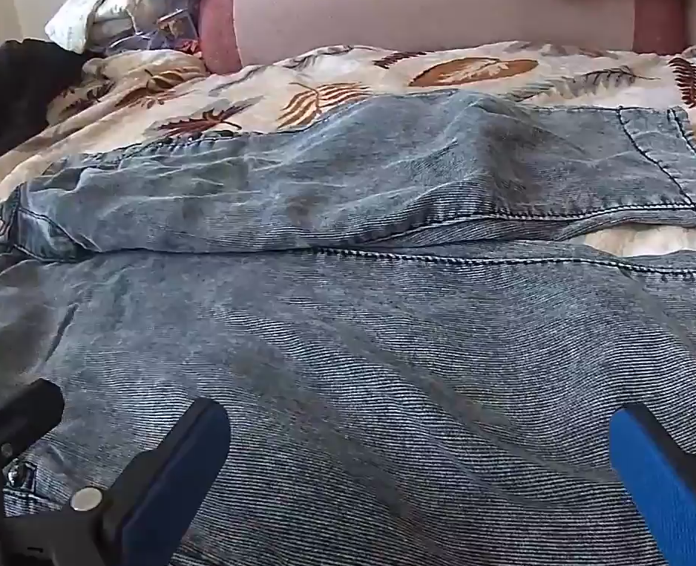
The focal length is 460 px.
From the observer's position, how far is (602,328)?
16.7 centimetres

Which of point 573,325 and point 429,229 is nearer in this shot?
point 573,325

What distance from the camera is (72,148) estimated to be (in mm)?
486

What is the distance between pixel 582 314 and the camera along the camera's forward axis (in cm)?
17.6

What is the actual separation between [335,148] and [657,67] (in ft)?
1.46

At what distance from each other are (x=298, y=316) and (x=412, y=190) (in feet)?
0.31

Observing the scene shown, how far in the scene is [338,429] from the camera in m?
0.17

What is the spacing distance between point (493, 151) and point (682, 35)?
583 mm

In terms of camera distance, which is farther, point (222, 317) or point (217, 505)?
point (222, 317)

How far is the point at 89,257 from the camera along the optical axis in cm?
29.5

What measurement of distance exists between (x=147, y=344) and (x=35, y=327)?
0.322 ft

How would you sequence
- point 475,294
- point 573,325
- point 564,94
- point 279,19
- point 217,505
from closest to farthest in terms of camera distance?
1. point 217,505
2. point 573,325
3. point 475,294
4. point 564,94
5. point 279,19

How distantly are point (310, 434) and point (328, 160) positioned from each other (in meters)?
0.20

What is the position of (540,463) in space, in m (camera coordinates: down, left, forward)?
(0.064, -0.065, 0.139)

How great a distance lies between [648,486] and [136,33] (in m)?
0.93

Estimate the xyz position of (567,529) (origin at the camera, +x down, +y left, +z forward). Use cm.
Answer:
(8.1, -6.7, 11.9)

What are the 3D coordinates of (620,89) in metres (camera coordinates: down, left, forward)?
(-0.202, -0.276, 0.379)

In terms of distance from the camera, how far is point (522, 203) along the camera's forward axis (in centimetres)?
23.7

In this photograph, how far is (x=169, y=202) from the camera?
0.27 meters

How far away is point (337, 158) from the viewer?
0.30 m

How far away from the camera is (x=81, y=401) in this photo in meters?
0.19

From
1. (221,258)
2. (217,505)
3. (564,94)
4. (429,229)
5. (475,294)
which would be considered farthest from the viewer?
(564,94)

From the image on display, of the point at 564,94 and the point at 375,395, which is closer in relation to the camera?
the point at 375,395
